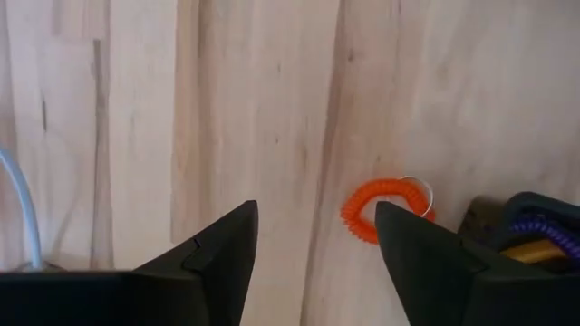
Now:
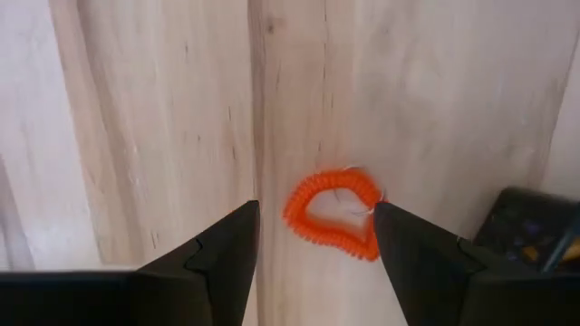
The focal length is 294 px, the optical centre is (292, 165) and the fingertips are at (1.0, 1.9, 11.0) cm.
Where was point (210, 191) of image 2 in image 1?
[279, 186]
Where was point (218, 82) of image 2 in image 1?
[301, 97]
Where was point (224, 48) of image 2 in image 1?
[310, 70]
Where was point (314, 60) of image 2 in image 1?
[382, 87]
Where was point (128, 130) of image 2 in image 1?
[217, 126]
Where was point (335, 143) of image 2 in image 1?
[392, 156]
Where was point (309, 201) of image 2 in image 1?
[366, 202]
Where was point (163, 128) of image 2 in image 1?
[248, 128]
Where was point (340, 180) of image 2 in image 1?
[395, 187]
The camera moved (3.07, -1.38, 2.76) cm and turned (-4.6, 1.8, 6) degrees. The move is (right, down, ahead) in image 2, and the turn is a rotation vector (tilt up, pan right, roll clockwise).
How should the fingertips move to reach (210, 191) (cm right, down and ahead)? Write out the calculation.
Match in image 1: (279, 186)
Lens distortion: small
Without the rotation = (279, 186) rotated by (4.6, -1.8, -6) degrees = (271, 164)
Parallax in x = 271 - 210 = 61 px
Pixels from centre = 271 - 292 = -21 px
Depth = (focal length × move right - pixels from centre × move ahead) / parallax = (294 × 3.07 - (-21) × 2.76) / 61 = (902.58 - (-57.96)) / 61 = 960.54 / 61 = 15.7 cm
Right of the camera = (x - centre x) × depth / focal length = (210 - 292) × 15.7 / 294 = -4.4 cm
Down from the camera = (y - centre y) × depth / focal length = (191 - 165) × 15.7 / 294 = 1.4 cm
From the fingertips = (right, down, depth) - fingertips = (-4.4, 1.4, 15.7) - (1.0, 1.9, 11.0) = (-5.4, -0.5, 4.7) cm
Between the fingers? no
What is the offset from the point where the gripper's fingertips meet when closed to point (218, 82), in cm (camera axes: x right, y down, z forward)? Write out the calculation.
Match in image 1: (301, 97)
Lens distortion: small
Without the rotation = (301, 97) rotated by (4.6, -1.8, -6) degrees = (283, 72)
Parallax in x = 283 - 218 = 65 px
Pixels from centre = 283 - 292 = -9 px
Depth = (focal length × move right - pixels from centre × move ahead) / parallax = (294 × 3.07 - (-9) × 2.76) / 65 = (902.58 - (-24.84)) / 65 = 927.42 / 65 = 14.3 cm
Right of the camera = (x - centre x) × depth / focal length = (218 - 292) × 14.3 / 294 = -3.6 cm
Down from the camera = (y - centre y) × depth / focal length = (82 - 165) × 14.3 / 294 = -4.0 cm
From the fingertips = (right, down, depth) - fingertips = (-3.6, -4.0, 14.3) - (1.0, 1.9, 11.0) = (-4.6, -5.9, 3.3) cm
Between the fingers? no
